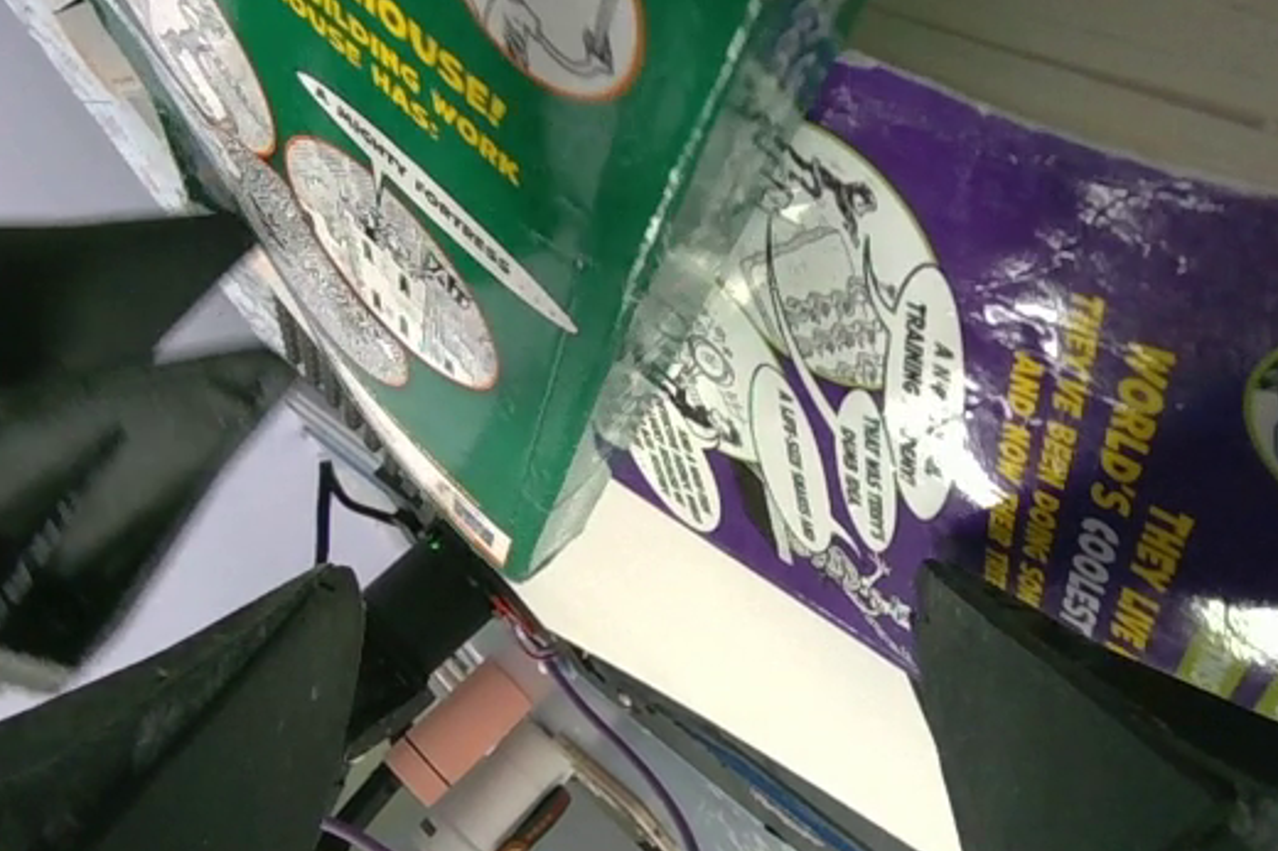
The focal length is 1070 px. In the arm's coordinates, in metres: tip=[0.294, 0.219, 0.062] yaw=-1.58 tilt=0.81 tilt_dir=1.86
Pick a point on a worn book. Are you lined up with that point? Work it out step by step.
Worn book: pixel (482, 43)
Where the gripper would land if it went straight down: (781, 435)
Offset right in the image: about -0.028 m
Offset up in the image: about 0.072 m
Image right, in the arm's axes = (cos(yaw), sin(yaw)) = (cos(-1.58), sin(-1.58)) = (-0.009, -1.000)
Image up, in the arm's axes = (-sin(yaw), cos(yaw)) = (1.000, -0.009)
Move = offset right * image right + offset up * image up = -0.028 * (-0.009, -1.000) + 0.072 * (1.000, -0.009) = (0.072, 0.027) m
Goal = tip + move = (0.294, 0.219) + (0.072, 0.027) = (0.366, 0.246) m
Distance to move = sqrt(0.072^2 + 0.027^2) = 0.077 m
Lined up (within 0.02 m)? 0.077 >= 0.02, so no
